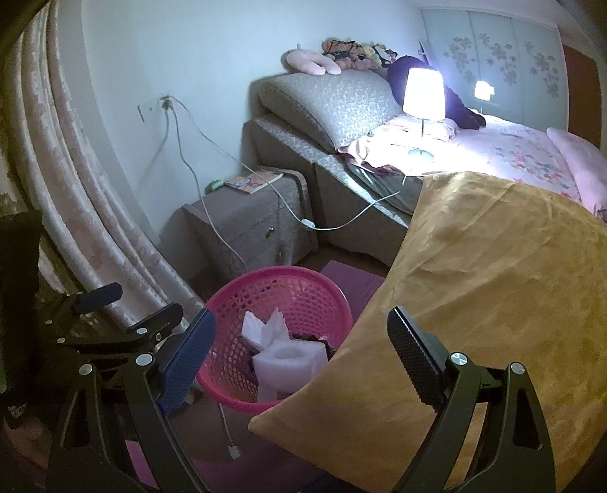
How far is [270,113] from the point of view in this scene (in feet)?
3.56

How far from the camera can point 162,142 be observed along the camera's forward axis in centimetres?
81.8

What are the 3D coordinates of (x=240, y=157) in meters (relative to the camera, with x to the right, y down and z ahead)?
(-0.321, -0.452, 1.116)

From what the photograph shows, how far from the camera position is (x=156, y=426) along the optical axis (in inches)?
1.55

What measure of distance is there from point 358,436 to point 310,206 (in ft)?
3.18

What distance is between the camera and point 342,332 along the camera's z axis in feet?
0.81

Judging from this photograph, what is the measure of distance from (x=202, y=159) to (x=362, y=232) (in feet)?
2.62

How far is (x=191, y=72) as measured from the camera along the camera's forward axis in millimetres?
768

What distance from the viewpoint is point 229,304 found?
0.34 meters

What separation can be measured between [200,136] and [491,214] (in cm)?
110.7

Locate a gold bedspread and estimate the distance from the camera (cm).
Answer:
(496,284), 17.2 cm

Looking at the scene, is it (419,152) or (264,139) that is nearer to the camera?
(419,152)

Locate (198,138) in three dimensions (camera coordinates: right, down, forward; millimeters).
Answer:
(-482, -499, 930)

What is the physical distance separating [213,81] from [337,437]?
1257mm

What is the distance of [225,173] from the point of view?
109.5cm

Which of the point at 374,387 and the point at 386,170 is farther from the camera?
the point at 386,170

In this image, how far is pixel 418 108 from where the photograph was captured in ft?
2.17

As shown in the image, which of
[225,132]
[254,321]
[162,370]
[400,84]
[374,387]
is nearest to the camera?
[162,370]
